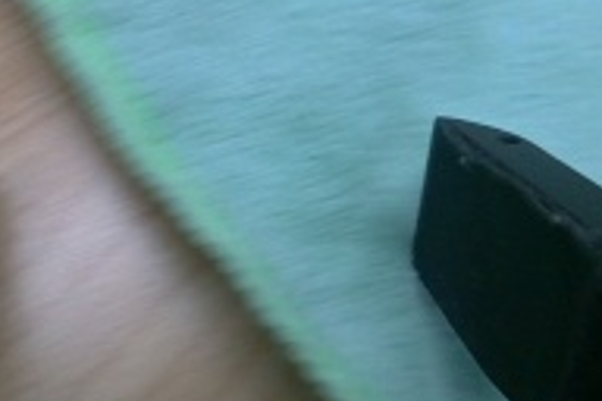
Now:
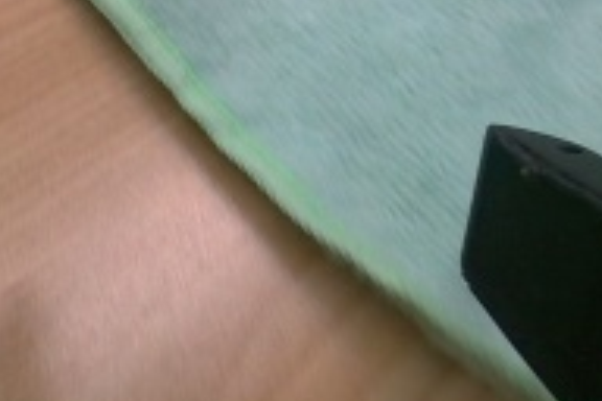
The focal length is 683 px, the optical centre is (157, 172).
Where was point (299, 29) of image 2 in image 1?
out of view
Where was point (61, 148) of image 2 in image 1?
out of view
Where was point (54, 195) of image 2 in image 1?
out of view
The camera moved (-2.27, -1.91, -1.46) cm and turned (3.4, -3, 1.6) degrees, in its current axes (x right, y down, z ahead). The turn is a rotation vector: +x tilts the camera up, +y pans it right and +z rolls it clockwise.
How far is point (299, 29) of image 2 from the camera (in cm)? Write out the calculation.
In image 1: out of view, so can't triangulate
Depth by eye ≈ 15.3 cm
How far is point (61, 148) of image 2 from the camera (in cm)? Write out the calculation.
In image 1: out of view, so can't triangulate
Depth by eye ≈ 14.1 cm
